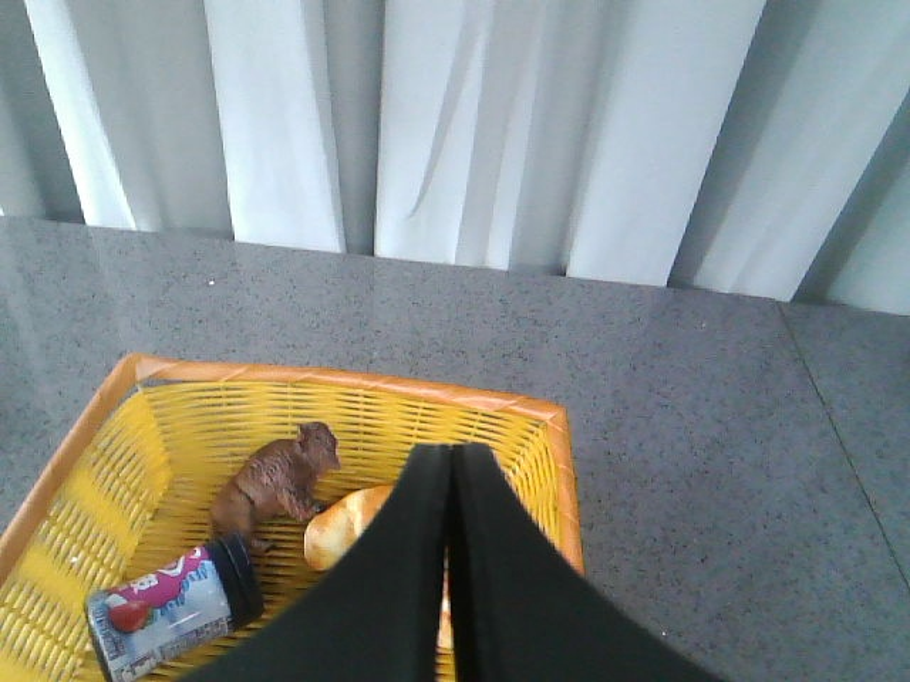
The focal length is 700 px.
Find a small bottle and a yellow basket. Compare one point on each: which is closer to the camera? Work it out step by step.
Small bottle: pixel (150, 618), depth ≈ 34.5 cm
Yellow basket: pixel (118, 503), depth ≈ 41.1 cm
Compare the depths: 34.5 < 41.1
Answer: small bottle
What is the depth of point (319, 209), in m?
0.62
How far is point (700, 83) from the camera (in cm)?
51.9
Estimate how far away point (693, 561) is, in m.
0.46
